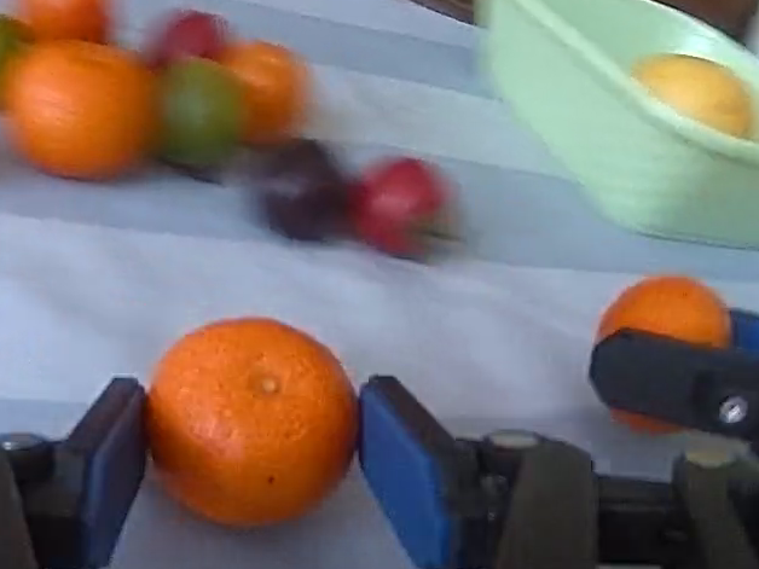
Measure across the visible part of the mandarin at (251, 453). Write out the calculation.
Physical size ≈ 3.5 cm
Edges: (251, 318), (251, 528)
Size in pixels = 528 − 318 = 210 px
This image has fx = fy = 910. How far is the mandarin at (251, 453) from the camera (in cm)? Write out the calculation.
Distance = focal length × physical size ÷ size in pixels = 910 × 3.5 ÷ 210 = 15.2 cm
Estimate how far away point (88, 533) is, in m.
0.102
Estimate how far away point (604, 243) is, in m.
0.312
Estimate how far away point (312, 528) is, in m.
0.171
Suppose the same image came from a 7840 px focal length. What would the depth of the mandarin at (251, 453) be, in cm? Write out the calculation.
Distance = focal length × physical size ÷ size in pixels = 7840 × 3.5 ÷ 210 = 130.7 cm
